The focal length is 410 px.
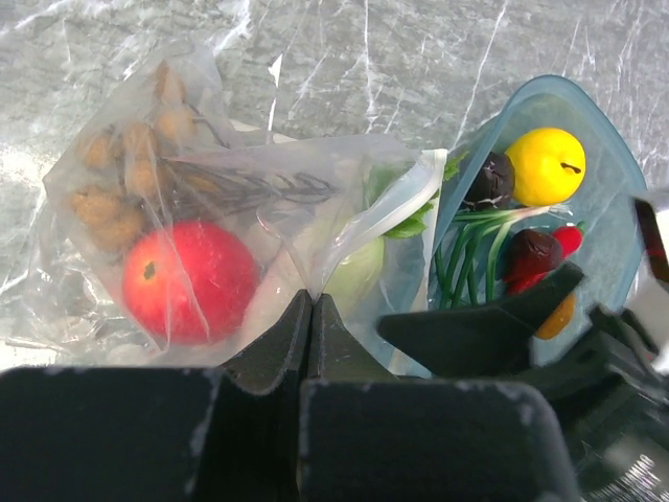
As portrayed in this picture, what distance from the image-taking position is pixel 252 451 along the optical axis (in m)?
0.053

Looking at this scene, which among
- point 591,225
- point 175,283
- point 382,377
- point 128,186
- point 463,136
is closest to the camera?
point 382,377

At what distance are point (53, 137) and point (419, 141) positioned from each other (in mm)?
305

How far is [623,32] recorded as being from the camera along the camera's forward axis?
0.535 metres

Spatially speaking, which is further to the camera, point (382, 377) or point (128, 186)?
point (128, 186)

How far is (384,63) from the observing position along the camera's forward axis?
0.381 metres

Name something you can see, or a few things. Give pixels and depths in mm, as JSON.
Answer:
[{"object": "zipper", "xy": [408, 199], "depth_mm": 173}, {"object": "teal tray", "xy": [606, 188], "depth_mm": 539}, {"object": "red chili", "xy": [569, 240], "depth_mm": 458}, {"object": "red apple", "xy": [188, 281], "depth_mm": 261}, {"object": "zip-top bag", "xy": [209, 157], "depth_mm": 310}, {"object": "yellow-orange round fruit", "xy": [544, 166], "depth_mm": 393}]

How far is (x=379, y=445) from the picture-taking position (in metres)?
0.030

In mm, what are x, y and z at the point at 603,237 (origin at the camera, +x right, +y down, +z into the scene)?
(362, -21, 541)

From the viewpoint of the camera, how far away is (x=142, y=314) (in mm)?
261

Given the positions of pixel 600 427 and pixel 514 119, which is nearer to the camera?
pixel 600 427

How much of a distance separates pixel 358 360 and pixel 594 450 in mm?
107

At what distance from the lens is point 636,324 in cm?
17.1

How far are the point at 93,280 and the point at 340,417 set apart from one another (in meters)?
0.308

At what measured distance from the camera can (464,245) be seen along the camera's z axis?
398 millimetres

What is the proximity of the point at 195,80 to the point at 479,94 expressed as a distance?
0.290 meters

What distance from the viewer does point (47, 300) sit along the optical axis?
278mm

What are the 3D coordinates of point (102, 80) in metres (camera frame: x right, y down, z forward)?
(-0.162, -0.122, 0.285)
